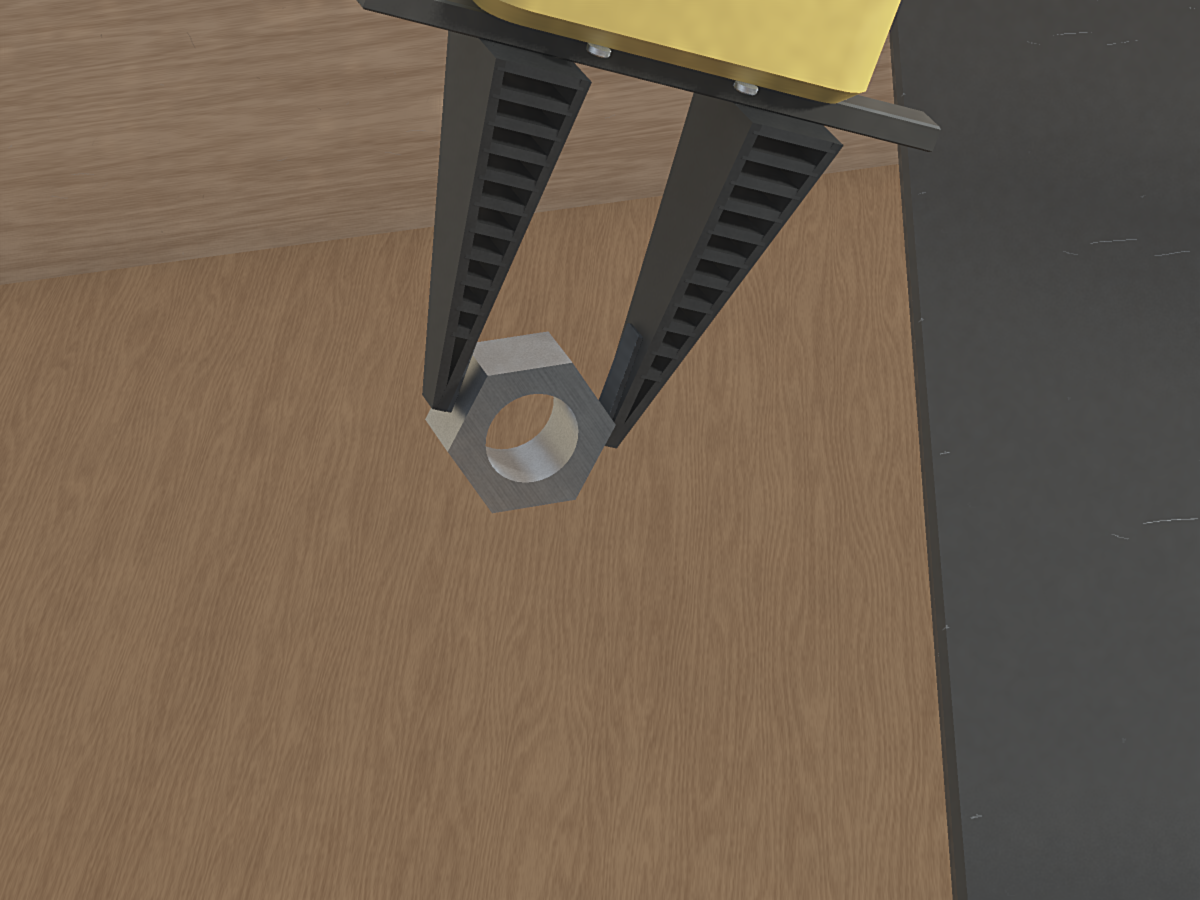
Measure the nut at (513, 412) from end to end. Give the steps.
Real size ≈ 3.9 cm
Endpoints: (473, 355), (575, 499)
Size in the image = sqrt((575 - 473)^2 + (499 - 355)^2) = 176 px
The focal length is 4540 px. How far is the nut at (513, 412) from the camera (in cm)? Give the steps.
Distance = focal length * real size / size in the image = 4540 * 3.9 / 176 = 100.6 cm
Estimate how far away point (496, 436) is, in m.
2.981
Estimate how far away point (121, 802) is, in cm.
250.0
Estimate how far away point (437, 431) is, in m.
0.954
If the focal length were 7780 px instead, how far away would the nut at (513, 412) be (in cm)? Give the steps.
Distance = focal length * real size / size in the image = 7780 * 3.9 / 176 = 172.4 cm
